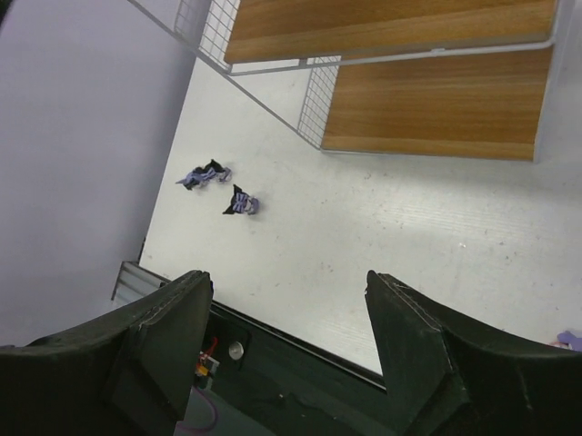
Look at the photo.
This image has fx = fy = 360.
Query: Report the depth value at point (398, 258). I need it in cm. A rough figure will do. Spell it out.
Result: forty-nine centimetres
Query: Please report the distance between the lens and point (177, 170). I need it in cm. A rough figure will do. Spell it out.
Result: seventy-seven centimetres
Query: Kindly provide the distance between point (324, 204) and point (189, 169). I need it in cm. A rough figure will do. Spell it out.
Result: thirty-three centimetres
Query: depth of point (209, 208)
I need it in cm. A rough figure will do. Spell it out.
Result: seventy centimetres
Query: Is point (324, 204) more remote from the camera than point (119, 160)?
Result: no
